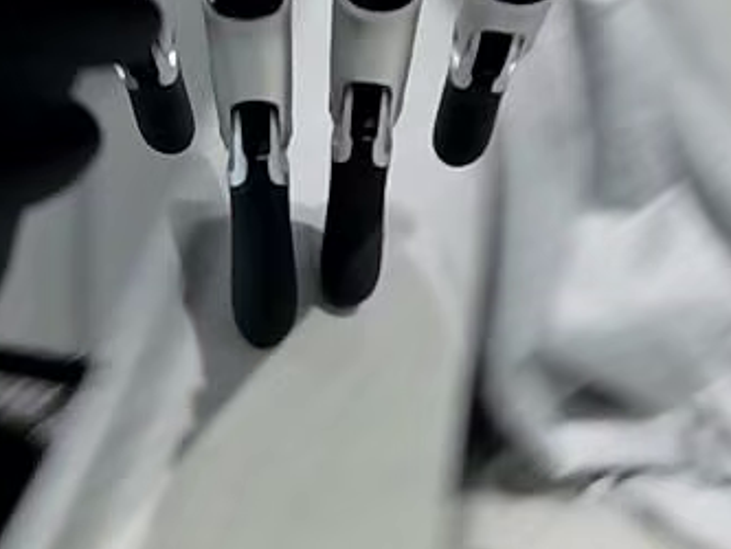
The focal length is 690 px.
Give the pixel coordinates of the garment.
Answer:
(729, 367)

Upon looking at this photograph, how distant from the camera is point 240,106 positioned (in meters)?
0.155

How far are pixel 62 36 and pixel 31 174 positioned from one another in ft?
0.039

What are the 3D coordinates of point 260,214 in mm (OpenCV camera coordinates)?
(-27, -15, 173)

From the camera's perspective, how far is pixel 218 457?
0.653 feet

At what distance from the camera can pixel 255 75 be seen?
0.486 ft

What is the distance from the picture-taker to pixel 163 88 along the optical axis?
0.148m

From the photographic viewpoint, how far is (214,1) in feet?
0.422

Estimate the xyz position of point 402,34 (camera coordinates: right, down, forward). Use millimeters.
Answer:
(8, -53, 154)

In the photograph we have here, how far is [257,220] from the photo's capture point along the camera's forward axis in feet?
0.569

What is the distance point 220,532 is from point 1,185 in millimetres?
159

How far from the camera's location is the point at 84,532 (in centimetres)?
18.3

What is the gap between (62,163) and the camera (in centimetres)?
5.9
